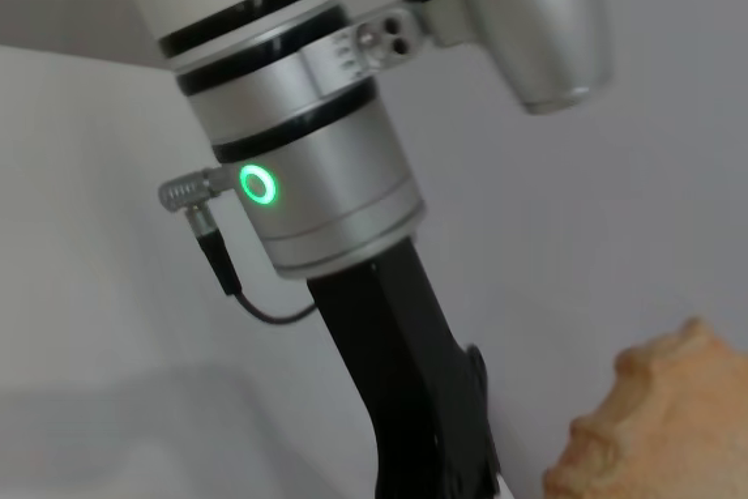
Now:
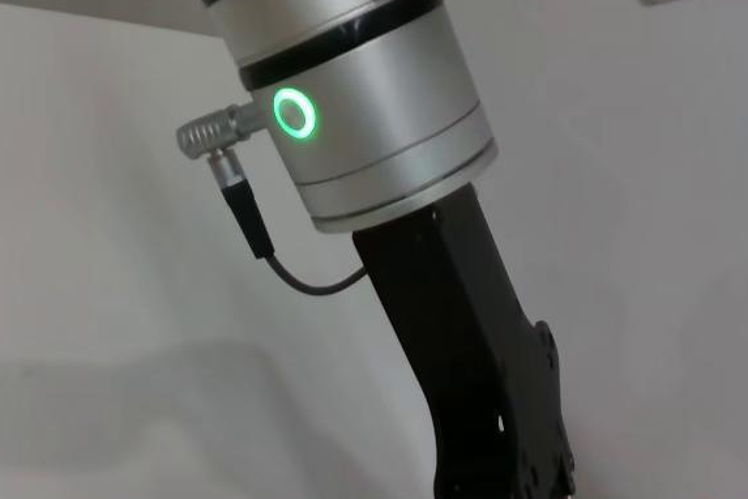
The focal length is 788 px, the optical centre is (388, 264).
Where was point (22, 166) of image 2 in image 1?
[21, 207]
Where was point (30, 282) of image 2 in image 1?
[26, 320]
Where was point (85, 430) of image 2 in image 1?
[74, 462]
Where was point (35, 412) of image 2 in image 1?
[28, 444]
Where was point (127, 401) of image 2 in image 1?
[113, 434]
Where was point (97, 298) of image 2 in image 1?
[88, 335]
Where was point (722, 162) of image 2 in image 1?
[675, 215]
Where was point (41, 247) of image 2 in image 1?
[37, 286]
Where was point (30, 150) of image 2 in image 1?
[29, 192]
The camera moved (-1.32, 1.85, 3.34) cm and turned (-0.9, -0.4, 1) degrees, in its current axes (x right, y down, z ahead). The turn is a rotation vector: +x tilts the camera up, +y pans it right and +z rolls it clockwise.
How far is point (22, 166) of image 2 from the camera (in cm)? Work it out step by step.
Match in image 1: (21, 207)
Lens distortion: small
Without the rotation = (21, 207) rotated by (0.9, 0.4, -1) degrees = (26, 201)
Parallax in y = 201 - 166 = 35 px
Pixels from centre = 201 - 264 = -63 px
Depth = (focal length × move down - pixels from centre × move ahead) / parallax = (788 × 1.85 - (-63) × 3.34) / 35 = (1457.8 - (-210.42)) / 35 = 1668.22 / 35 = 47.7 cm
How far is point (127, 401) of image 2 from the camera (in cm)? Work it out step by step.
Match in image 1: (113, 434)
Lens distortion: small
Without the rotation = (113, 434) rotated by (0.9, 0.4, -1) degrees = (123, 425)
Parallax in y = 425 - 401 = 24 px
Pixels from centre = 425 - 264 = 161 px
Depth = (focal length × move down - pixels from centre × move ahead) / parallax = (788 × 1.85 - 161 × 3.34) / 24 = (1457.8 - 537.74) / 24 = 920.06 / 24 = 38.3 cm
